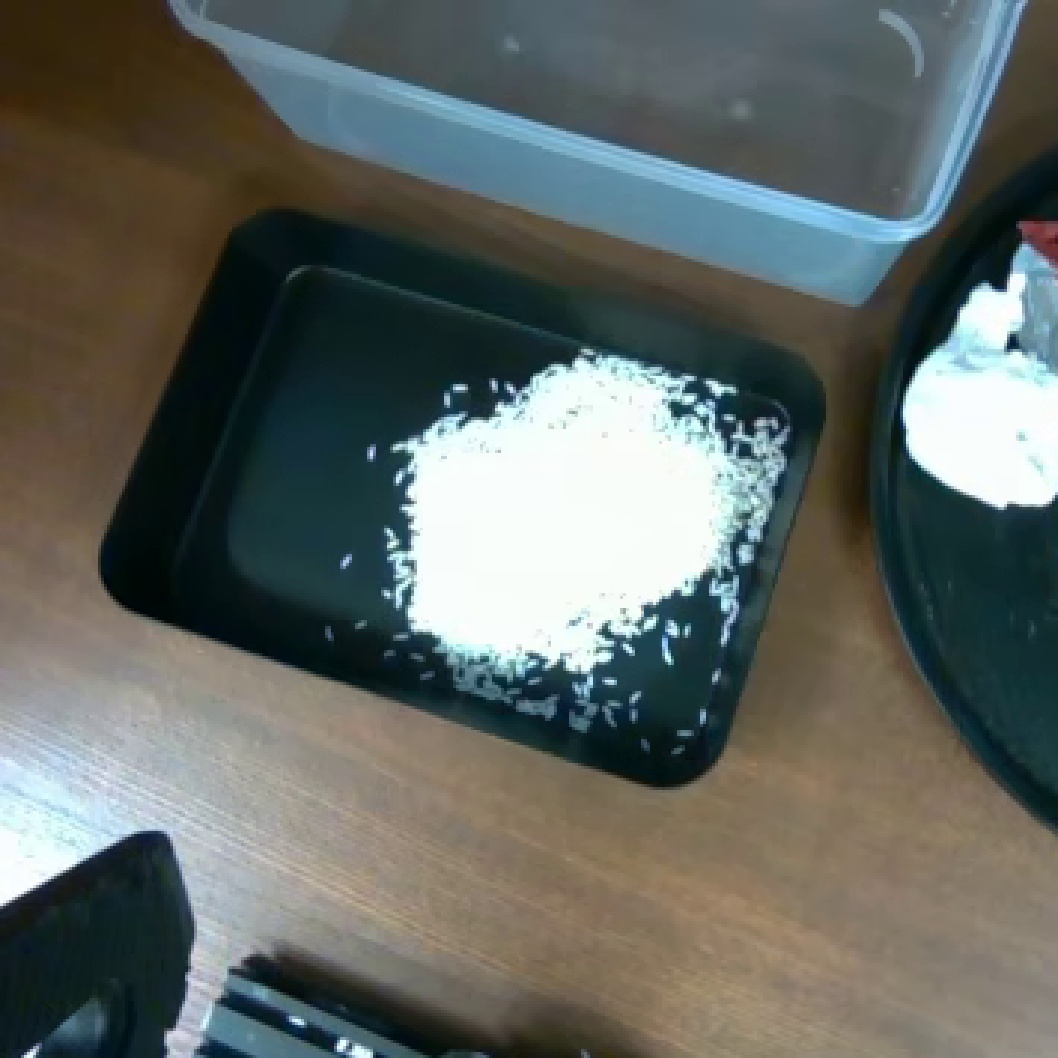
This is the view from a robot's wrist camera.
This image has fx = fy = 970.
If the shallow black tray at 353,323 were pushed a little toward the right edge of the frame, would it get farther from the centre? Answer: no
If something struck the shallow black tray at 353,323 on its right as seen in the photo, would the shallow black tray at 353,323 move toward the middle or the edge of the frame? Answer: the edge
